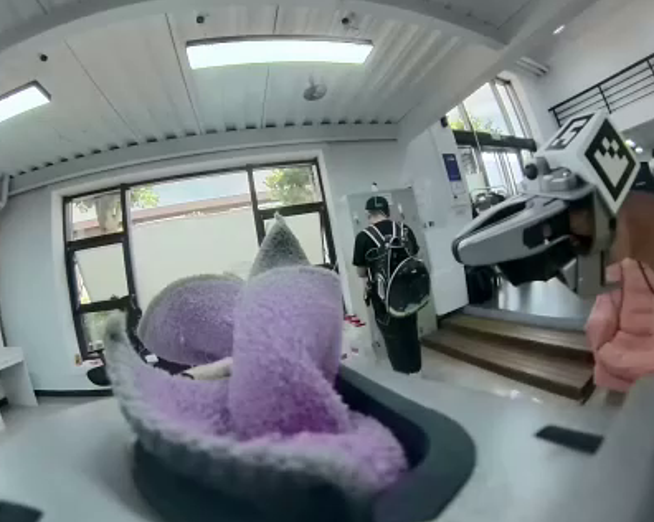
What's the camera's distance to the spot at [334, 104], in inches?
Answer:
Maybe 103.2 inches.
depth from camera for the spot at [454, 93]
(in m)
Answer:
The camera is 2.305 metres from the spot at [454, 93].
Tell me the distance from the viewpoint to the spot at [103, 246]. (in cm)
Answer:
254.3 centimetres, roughly.
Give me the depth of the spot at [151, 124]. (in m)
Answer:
Its depth is about 2.038 metres.
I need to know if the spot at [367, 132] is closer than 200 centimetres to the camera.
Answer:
No.
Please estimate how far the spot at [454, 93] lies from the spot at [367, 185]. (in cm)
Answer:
Approximately 157.7 centimetres.
